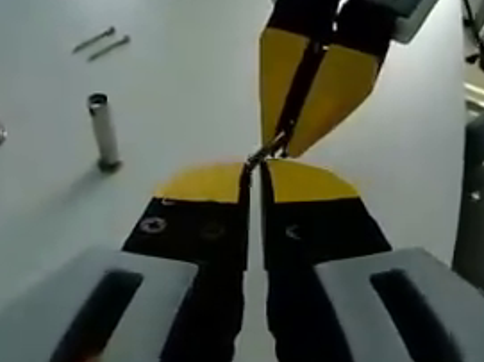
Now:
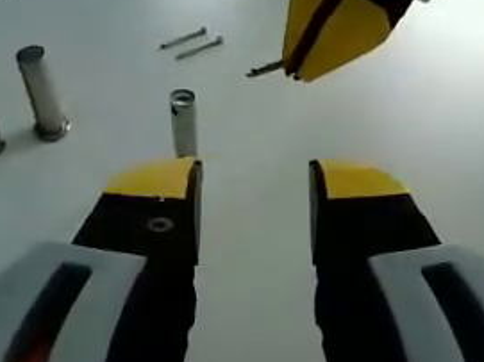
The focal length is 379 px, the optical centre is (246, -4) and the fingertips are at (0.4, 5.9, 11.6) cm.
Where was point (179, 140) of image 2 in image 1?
[101, 140]
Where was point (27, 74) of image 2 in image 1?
out of view
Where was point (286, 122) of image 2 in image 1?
[200, 115]
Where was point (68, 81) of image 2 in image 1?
out of view
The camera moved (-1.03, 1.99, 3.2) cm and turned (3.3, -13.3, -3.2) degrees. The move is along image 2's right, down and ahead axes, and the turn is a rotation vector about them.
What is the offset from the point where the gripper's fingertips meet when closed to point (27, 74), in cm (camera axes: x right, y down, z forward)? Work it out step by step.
Match in image 1: out of view, so can't triangulate
Depth ≈ 19.6 cm
Right of the camera ≈ -13.1 cm
Down from the camera ≈ 4.7 cm
From the fingertips = (right, down, depth) − fingertips = (-13.1, 4.7, 19.6) − (0.4, 5.9, 11.6) = (-13.5, -1.2, 8.0) cm
Between the fingers? no
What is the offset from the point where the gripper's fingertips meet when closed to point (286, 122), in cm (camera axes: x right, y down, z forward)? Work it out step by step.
Match in image 1: (200, 115)
Lens distortion: too large to triangulate
Depth ≈ 26.2 cm
Right of the camera ≈ 2.9 cm
Down from the camera ≈ 9.1 cm
From the fingertips = (right, down, depth) − fingertips = (2.9, 9.1, 26.2) − (0.4, 5.9, 11.6) = (2.5, 3.2, 14.6) cm
Between the fingers? no
